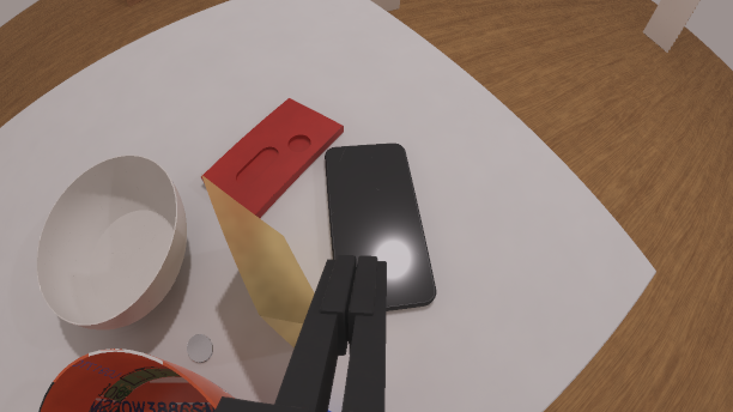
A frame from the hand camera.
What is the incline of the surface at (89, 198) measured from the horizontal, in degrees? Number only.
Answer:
72
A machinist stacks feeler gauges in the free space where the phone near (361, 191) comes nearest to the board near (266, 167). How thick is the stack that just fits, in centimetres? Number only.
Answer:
0.5
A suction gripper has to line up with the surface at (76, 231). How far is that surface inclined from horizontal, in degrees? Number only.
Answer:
60
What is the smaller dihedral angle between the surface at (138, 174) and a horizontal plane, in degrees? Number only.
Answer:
74
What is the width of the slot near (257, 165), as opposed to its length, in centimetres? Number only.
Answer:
2.0
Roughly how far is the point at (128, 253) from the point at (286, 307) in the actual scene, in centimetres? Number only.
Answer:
18.8
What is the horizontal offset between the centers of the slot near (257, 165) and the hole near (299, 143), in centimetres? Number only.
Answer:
4.4
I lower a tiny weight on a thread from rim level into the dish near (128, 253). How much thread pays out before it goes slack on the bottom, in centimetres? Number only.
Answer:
5.2
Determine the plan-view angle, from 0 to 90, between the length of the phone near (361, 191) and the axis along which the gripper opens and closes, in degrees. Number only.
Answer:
80
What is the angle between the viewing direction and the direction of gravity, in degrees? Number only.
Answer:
31
